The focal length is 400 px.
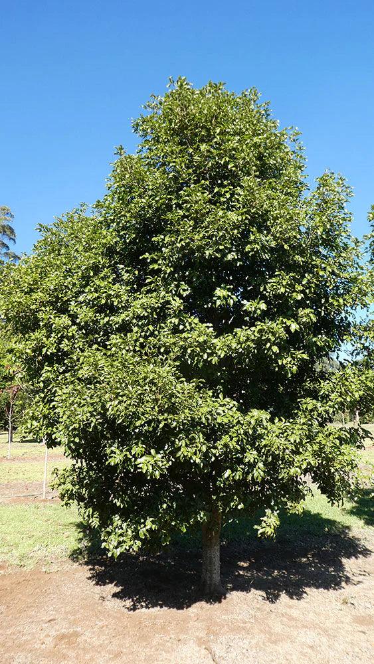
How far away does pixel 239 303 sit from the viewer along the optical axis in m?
9.17

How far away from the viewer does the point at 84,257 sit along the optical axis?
9164 millimetres

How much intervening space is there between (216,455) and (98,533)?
759cm

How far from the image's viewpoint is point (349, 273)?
8.76 m

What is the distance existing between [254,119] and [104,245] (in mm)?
5015

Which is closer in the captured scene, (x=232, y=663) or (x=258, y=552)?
(x=232, y=663)

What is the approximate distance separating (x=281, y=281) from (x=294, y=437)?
3048 mm

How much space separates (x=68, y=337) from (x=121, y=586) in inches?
252

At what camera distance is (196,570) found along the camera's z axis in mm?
11109

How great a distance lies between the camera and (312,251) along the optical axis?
8945mm

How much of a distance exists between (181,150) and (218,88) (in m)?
2.21

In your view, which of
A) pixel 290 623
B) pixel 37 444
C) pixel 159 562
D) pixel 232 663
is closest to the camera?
pixel 232 663

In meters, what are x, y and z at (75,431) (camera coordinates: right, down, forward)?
(-1.99, 1.78, 7.07)

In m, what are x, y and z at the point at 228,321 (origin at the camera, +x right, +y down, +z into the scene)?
(0.97, -0.26, 9.22)

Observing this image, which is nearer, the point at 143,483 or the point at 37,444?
the point at 143,483

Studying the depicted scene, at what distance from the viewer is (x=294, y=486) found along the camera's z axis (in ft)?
27.9

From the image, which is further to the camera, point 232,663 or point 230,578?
point 230,578

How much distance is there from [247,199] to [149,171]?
2568 mm

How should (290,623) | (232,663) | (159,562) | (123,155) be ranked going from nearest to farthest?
1. (232,663)
2. (290,623)
3. (123,155)
4. (159,562)

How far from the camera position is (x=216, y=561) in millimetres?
9617

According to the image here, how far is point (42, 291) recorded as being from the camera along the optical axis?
9.13 meters

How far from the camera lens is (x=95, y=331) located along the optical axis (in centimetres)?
874

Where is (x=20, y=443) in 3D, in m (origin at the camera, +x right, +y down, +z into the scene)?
(-17.18, 11.51, 40.94)
